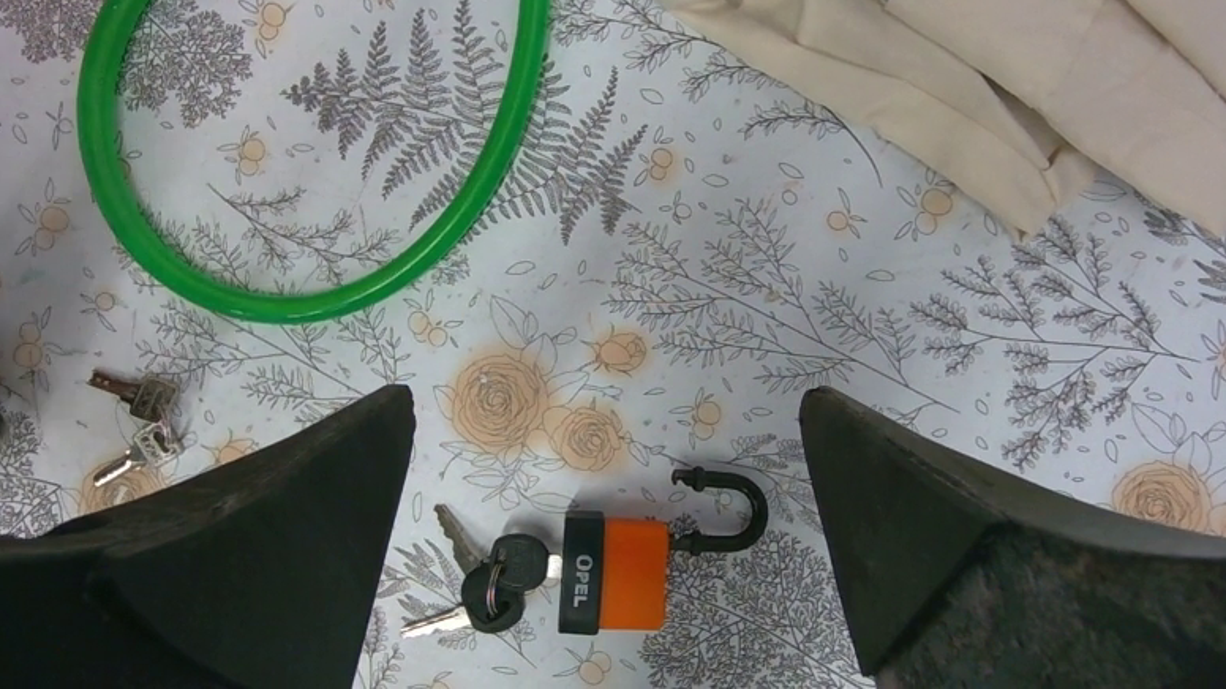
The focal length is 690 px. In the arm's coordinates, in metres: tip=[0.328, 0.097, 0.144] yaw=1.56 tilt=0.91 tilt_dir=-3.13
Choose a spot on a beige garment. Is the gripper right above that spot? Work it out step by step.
Beige garment: pixel (811, 29)
Where the gripper would land: (622, 372)
Gap right in the image ≈ 0.077 m
Gap up in the image ≈ 0.136 m
Image right, in the arm's axes = (cos(yaw), sin(yaw)) = (cos(1.56), sin(1.56)) = (0.011, 1.000)
Image up, in the arm's axes = (-sin(yaw), cos(yaw)) = (-1.000, 0.011)
Move = gap right · image right + gap up · image up = 0.077 · (0.011, 1.000) + 0.136 · (-1.000, 0.011) = (-0.135, 0.078) m
Goal = tip + move = (0.328, 0.097) + (-0.135, 0.078) = (0.193, 0.175) m
Length of the move = √((-0.135)² + 0.078²) = 0.156 m
Lined up (within 0.02 m)? 0.156 ≥ 0.02, so no
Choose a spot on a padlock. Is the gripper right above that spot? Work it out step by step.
Padlock: pixel (615, 547)
Where the gripper would land: (622, 372)
Gap right in the image ≈ -0.003 m
Gap up in the image ≈ -0.068 m
Image right, in the arm's axes = (cos(yaw), sin(yaw)) = (cos(1.56), sin(1.56)) = (0.011, 1.000)
Image up, in the arm's axes = (-sin(yaw), cos(yaw)) = (-1.000, 0.011)
Move = gap right · image right + gap up · image up = -0.003 · (0.011, 1.000) + (-0.068) · (-1.000, 0.011) = (0.068, -0.004) m
Goal = tip + move = (0.328, 0.097) + (0.068, -0.004) = (0.396, 0.093) m
Length of the move = √(0.068² + (-0.004)²) = 0.068 m
Lined up (within 0.02 m)? 0.068 ≥ 0.02, so no
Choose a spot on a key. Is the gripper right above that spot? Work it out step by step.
Key: pixel (149, 395)
Where the gripper would land: (622, 372)
Gap right in the image ≈ -0.205 m
Gap up in the image ≈ -0.009 m
Image right, in the arm's axes = (cos(yaw), sin(yaw)) = (cos(1.56), sin(1.56)) = (0.011, 1.000)
Image up, in the arm's axes = (-sin(yaw), cos(yaw)) = (-1.000, 0.011)
Move = gap right · image right + gap up · image up = -0.205 · (0.011, 1.000) + (-0.009) · (-1.000, 0.011) = (0.007, -0.205) m
Goal = tip + move = (0.328, 0.097) + (0.007, -0.205) = (0.335, -0.108) m
Length of the move = √(0.007² + (-0.205)²) = 0.205 m
Lined up (within 0.02 m)? 0.205 ≥ 0.02, so no
